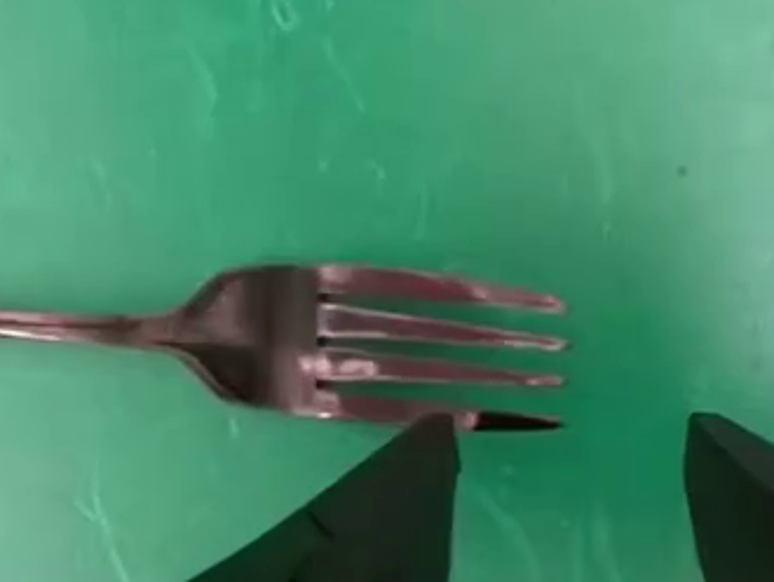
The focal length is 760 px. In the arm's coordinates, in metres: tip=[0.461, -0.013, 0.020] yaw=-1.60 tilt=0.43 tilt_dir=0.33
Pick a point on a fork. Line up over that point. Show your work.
Fork: at (263, 334)
Spot straight below the gripper: (574, 433)
Error right in the image ≈ -0.053 m
Error up in the image ≈ 0.017 m
Image right, in the arm's axes = (cos(yaw), sin(yaw)) = (cos(-1.60), sin(-1.60)) = (-0.029, -1.000)
Image up, in the arm's axes = (-sin(yaw), cos(yaw)) = (1.000, -0.029)
Move = error right × image right + error up × image up = -0.053 × (-0.029, -1.000) + 0.017 × (1.000, -0.029) = (0.019, 0.053) m
Target = tip + move = (0.461, -0.013) + (0.019, 0.053) = (0.480, 0.040) m
Distance to move = √(0.019² + 0.053²) = 0.056 m
Lined up before moving (within 0.02 m)? 0.056 ≥ 0.02, so no
